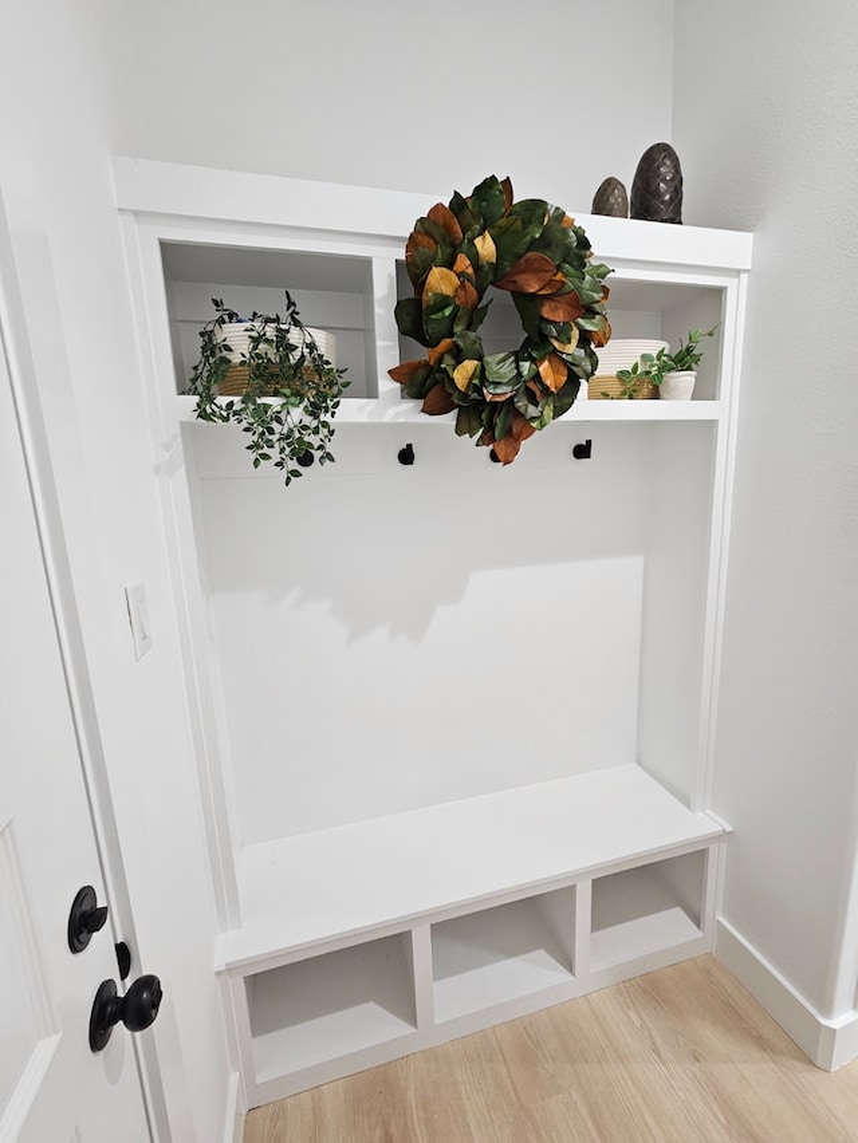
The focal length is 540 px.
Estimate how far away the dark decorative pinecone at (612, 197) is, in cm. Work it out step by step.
Opposite edges: (611, 176), (611, 217)
Physical span ~ 9.7 cm
Apparent span = 217 - 176 = 41 px
Depth = focal length * physical span / apparent span = 540 * 9.7 / 41 = 127.8 cm
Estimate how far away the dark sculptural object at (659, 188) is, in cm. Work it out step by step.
Opposite edges: (659, 142), (655, 222)
Physical span ~ 18.9 cm
Apparent span = sqrt((659 - 655)**2 + (222 - 142)**2) = 80 px
Depth = focal length * physical span / apparent span = 540 * 18.9 / 80 = 127.6 cm
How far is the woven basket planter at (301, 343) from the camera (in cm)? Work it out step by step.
Opposite edges: (221, 354), (336, 353)
Physical span ~ 22.7 cm
Apparent span = sqrt((336 - 221)**2 + (354 - 353)**2) = 115 px
Depth = focal length * physical span / apparent span = 540 * 22.7 / 115 = 106.6 cm
